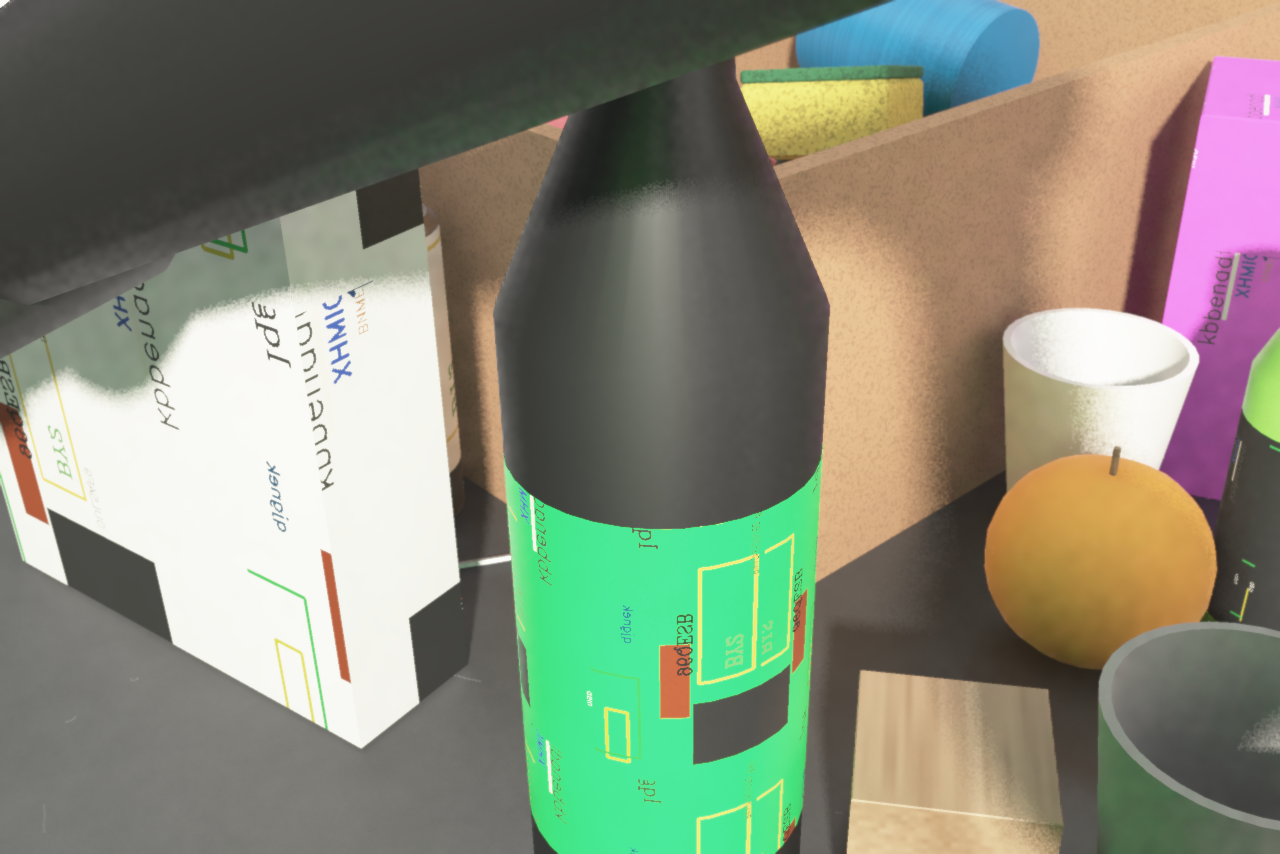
[INFO] measured depth of the cup at x=1086, y=409: 50.0 centimetres
[INFO] the sponge at x=829, y=104 ↔ the cup at x=1086, y=409 distance: 18.4 centimetres
[INFO] distance from camera to the sponge at x=829, y=104: 59.7 centimetres
[INFO] the cube at x=952, y=768 observed depth: 36.4 centimetres
[INFO] point x=990, y=670 range from camera: 48.2 centimetres
[INFO] point x=51, y=184 distance to camera: 22.2 centimetres
[INFO] point x=206, y=643/point x=349, y=358 farther from lens: point x=206, y=643
[INFO] distance from camera to point x=981, y=729: 37.7 centimetres
